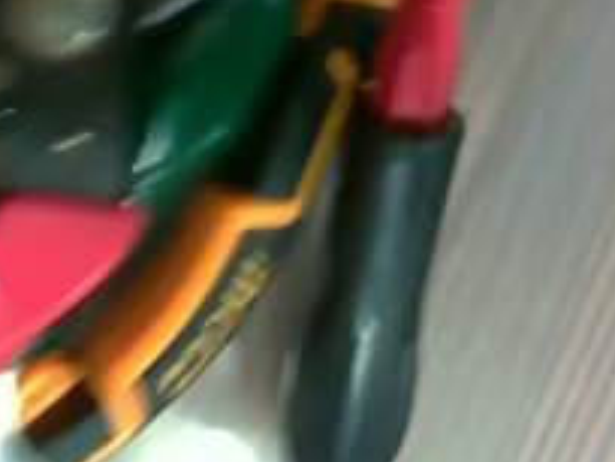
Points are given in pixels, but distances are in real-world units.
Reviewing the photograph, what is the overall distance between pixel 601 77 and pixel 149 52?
0.331ft

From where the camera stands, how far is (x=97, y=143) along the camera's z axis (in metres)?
0.130

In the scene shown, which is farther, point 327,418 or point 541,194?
point 541,194

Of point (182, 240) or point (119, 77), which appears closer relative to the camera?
point (119, 77)

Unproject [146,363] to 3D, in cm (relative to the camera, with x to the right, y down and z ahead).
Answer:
(-2.5, 2.0, 15.1)

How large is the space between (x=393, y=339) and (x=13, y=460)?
7.2 centimetres

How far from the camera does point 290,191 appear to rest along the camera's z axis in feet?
0.504

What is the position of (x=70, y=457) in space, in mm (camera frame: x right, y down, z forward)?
(-37, 35, 152)

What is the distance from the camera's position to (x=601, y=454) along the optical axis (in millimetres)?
232

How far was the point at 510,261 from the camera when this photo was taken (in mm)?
205

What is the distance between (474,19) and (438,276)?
0.165 ft

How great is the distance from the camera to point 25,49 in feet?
0.395

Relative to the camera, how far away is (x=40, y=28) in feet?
0.393

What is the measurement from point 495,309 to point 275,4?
90 millimetres

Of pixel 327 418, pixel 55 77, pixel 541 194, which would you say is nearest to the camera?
pixel 55 77

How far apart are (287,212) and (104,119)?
37 millimetres

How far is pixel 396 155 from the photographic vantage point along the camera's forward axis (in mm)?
152

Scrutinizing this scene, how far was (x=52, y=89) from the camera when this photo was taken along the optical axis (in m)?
0.124

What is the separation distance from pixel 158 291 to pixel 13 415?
30 mm

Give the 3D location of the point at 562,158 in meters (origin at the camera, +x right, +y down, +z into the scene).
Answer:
(0.049, -0.015, 0.201)

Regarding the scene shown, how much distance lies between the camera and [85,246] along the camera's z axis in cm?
13.4

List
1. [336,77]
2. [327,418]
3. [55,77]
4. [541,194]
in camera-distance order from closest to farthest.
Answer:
[55,77]
[336,77]
[327,418]
[541,194]

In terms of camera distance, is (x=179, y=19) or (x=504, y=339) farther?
(x=504, y=339)
